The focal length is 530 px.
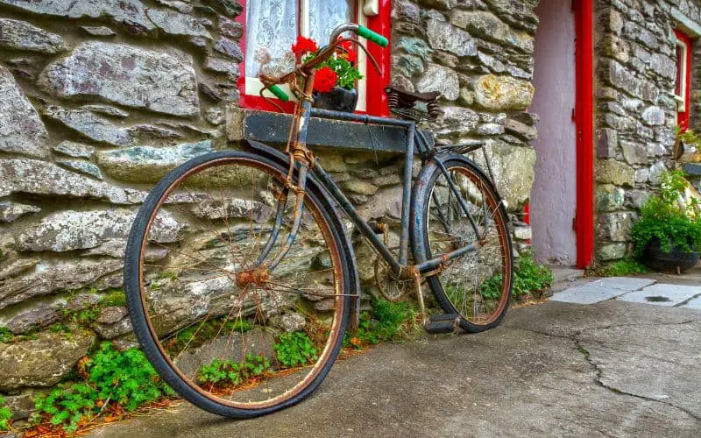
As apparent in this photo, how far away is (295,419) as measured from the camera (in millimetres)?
1784

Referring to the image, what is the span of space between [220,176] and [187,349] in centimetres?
71

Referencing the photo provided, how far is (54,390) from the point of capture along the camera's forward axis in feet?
5.78

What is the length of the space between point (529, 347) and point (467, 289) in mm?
722

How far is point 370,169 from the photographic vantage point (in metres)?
2.82

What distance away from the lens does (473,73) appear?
3395 mm

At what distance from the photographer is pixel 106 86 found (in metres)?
1.94

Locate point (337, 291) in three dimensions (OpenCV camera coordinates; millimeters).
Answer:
(-50, 282, 2090)

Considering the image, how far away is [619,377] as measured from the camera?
85.5 inches

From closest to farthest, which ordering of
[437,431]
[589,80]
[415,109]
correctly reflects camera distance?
[437,431], [415,109], [589,80]

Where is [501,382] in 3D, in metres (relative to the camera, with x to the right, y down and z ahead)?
(0.60, 0.65, 2.14)

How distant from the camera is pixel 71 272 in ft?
6.07

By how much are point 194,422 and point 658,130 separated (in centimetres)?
572

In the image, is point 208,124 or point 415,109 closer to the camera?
point 208,124

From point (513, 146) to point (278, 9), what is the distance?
186 cm

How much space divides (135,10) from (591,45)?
4265mm

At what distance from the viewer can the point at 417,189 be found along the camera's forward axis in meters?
2.62

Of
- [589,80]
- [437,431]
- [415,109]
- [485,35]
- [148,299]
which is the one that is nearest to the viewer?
[437,431]

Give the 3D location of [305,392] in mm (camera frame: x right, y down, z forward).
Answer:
(-162, 622, 1922)

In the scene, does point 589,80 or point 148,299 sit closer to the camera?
point 148,299

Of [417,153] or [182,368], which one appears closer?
[182,368]

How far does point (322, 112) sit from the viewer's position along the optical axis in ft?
6.97

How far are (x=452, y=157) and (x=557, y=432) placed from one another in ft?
5.11
